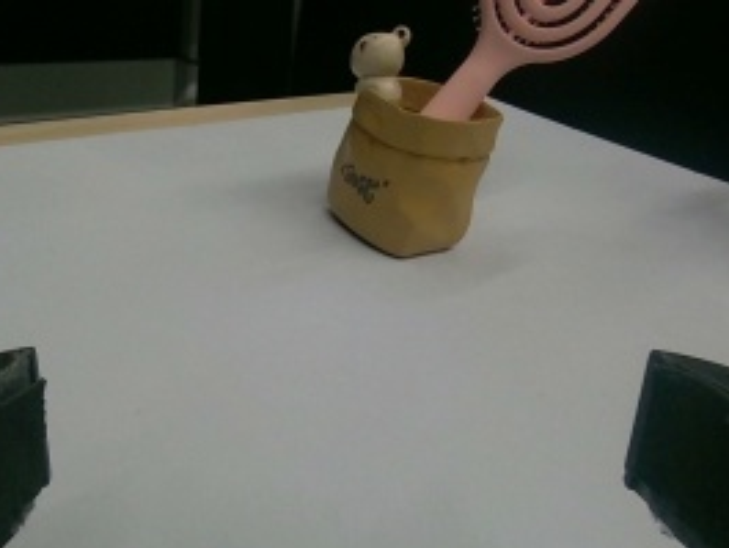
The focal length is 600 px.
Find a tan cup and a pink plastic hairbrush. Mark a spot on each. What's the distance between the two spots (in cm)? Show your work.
Tan cup: pixel (411, 158), depth ≈ 29.4 cm
Pink plastic hairbrush: pixel (537, 31), depth ≈ 27.9 cm
Difference across the image ≈ 8.0 cm
Depth difference = 29.4 − 27.9 = 1.5 cm
Distance = √(difference across the image² + depth difference²) = √(8.0² + 1.5²) = 8.1 cm
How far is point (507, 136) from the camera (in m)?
0.562
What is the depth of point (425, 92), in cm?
34.0
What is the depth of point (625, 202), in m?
0.461
